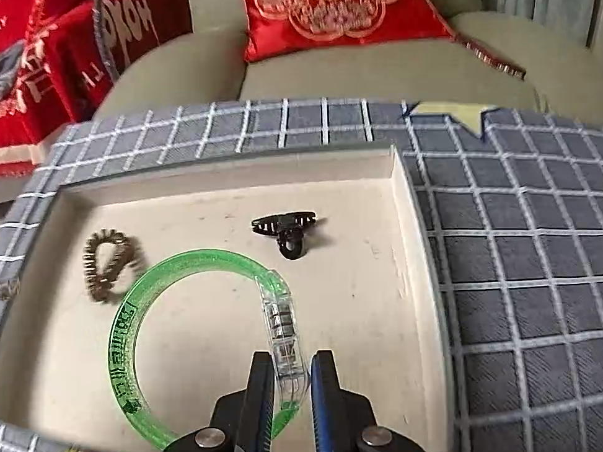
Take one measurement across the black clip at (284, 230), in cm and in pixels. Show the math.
True size ≈ 3.1 cm
Endpoints: (282, 213), (289, 259)
Size in the image = √((289 - 282)² + (259 - 213)²) = 47 px
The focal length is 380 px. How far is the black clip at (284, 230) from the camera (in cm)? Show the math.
Depth = focal length · true size / size in the image = 380 · 3.1 / 47 = 25.1 cm
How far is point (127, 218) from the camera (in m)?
0.30
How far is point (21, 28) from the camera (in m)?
1.00
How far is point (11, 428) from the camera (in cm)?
20.9
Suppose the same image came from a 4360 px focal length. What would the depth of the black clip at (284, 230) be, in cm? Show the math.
Depth = focal length · true size / size in the image = 4360 · 3.1 / 47 = 287.6 cm
